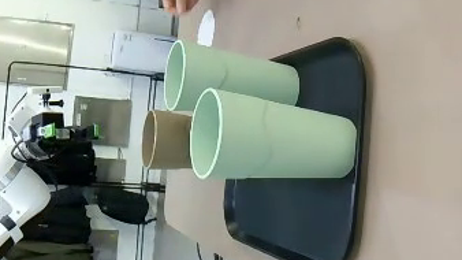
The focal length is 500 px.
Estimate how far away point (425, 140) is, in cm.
40.0
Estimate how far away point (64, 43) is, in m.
4.152
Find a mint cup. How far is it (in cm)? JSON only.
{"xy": [197, 69], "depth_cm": 55.7}
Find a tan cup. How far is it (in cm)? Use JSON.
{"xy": [167, 130], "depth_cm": 66.1}
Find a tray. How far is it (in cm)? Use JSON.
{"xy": [300, 221], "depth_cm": 60.0}
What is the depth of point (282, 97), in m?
0.615
